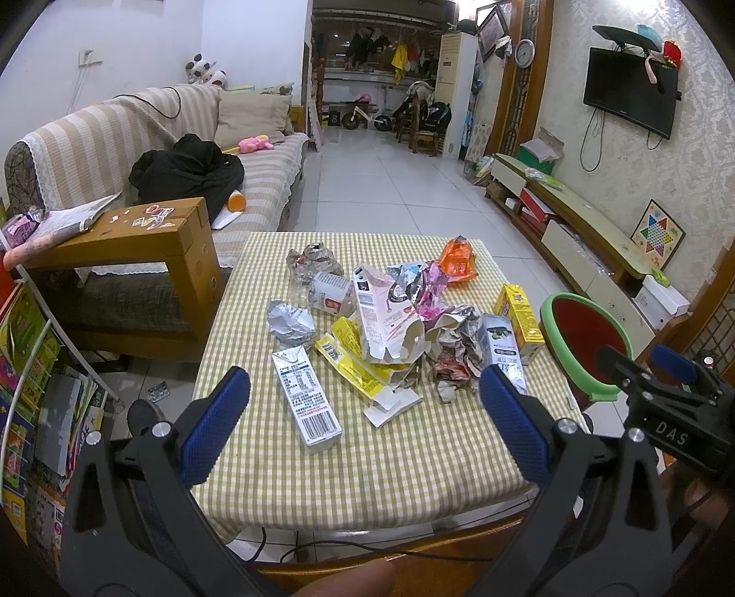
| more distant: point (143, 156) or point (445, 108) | point (445, 108) |
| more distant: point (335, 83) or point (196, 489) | point (335, 83) |
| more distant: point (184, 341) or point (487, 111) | point (487, 111) |
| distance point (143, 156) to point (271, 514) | 101.0 cm |
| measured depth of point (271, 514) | 20.0 cm |
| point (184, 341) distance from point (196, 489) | 47.1 cm |
